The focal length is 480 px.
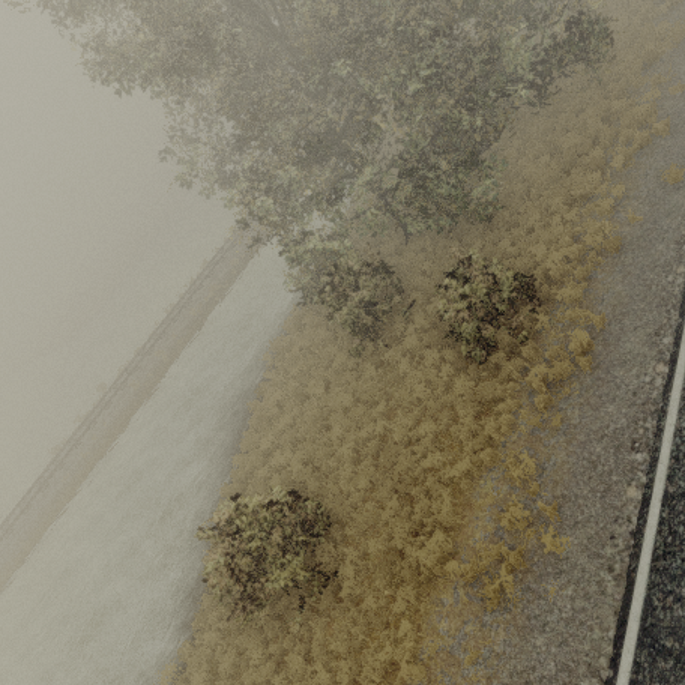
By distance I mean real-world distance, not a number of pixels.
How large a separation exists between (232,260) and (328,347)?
60.7 feet

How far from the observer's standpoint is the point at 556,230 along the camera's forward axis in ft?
48.4

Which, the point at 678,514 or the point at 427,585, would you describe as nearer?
the point at 678,514

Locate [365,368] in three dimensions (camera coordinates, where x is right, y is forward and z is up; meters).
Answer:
(0.85, 16.82, -0.98)

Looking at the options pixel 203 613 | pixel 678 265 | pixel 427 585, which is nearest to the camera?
pixel 427 585

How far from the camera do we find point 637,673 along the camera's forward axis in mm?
6731

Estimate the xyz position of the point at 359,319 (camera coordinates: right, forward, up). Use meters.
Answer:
(0.63, 16.44, 0.73)

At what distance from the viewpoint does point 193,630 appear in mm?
14082

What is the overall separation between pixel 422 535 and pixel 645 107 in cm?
1540

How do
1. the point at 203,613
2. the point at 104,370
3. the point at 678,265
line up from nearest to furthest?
1. the point at 678,265
2. the point at 203,613
3. the point at 104,370

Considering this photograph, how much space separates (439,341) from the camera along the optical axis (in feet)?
49.5

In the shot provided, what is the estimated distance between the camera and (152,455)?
24257 millimetres

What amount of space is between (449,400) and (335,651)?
272 inches

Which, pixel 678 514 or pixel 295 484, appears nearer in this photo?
pixel 678 514

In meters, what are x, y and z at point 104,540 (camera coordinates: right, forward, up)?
(-10.71, 21.81, -9.01)

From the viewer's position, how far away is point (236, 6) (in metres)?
16.2

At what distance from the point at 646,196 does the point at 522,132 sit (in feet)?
29.0

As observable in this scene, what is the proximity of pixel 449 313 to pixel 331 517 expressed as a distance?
21.3 feet

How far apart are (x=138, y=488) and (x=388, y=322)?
14555mm

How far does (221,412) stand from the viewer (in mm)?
22428

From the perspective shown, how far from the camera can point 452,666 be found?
865 cm

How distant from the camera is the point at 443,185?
15.4 m

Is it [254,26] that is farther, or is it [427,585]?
[254,26]
